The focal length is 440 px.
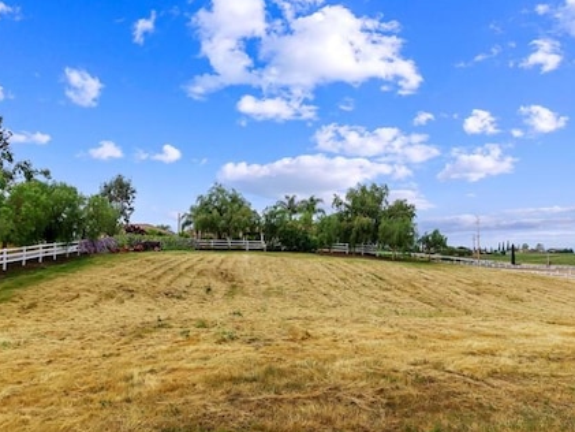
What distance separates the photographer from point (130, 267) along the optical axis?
71.8ft

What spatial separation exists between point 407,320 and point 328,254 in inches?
1249

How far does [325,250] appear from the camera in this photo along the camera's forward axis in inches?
1922

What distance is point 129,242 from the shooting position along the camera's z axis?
35.2 m

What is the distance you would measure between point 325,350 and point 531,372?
10.4ft

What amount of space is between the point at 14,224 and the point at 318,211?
41997 mm

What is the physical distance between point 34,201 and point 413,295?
64.6 ft

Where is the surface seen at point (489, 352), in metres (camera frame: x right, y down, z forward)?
(3.70, 2.54, 8.55)

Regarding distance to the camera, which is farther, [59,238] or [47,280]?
[59,238]

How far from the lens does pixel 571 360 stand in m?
8.17

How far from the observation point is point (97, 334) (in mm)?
9014

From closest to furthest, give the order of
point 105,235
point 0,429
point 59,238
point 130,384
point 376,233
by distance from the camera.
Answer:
1. point 0,429
2. point 130,384
3. point 59,238
4. point 105,235
5. point 376,233

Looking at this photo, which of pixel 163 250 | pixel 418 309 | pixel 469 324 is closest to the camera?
pixel 469 324

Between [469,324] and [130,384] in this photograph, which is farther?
[469,324]

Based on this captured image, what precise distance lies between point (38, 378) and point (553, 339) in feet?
33.9

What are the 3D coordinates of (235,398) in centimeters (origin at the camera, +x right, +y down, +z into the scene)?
(-65, 226, 529)

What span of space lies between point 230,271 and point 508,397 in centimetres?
1812

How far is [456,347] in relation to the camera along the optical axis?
348 inches

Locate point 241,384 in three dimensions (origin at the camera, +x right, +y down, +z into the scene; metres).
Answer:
(-0.64, 2.30, 5.82)

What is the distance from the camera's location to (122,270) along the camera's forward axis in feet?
67.7

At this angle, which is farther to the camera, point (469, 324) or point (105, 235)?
point (105, 235)

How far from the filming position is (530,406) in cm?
555

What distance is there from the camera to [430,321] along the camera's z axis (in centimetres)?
1259
